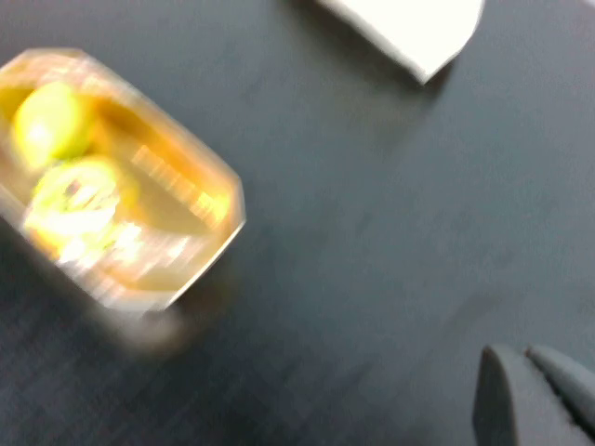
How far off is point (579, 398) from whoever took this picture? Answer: 9.3 centimeters
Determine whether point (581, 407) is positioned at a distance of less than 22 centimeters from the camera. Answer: yes
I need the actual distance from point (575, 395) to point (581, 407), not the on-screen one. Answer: 0.3 centimeters
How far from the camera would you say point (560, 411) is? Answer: 8.8 centimeters
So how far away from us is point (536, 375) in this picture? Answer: 9.9 centimeters
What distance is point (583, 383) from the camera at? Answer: 9.7 centimeters
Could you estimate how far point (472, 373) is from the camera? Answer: 33.3 centimeters
